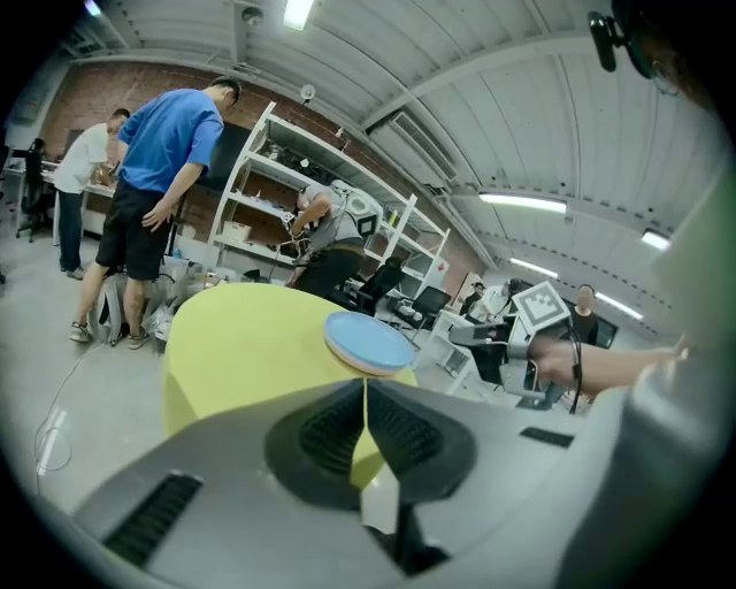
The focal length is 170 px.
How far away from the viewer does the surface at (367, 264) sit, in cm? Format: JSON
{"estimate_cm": 284.6}
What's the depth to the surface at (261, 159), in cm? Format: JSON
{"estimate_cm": 118.6}
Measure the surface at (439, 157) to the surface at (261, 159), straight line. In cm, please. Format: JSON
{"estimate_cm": 216.0}
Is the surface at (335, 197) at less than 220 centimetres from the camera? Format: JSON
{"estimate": true}
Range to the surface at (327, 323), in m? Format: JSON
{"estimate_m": 0.420}
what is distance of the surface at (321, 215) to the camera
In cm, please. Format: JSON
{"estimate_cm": 96.7}
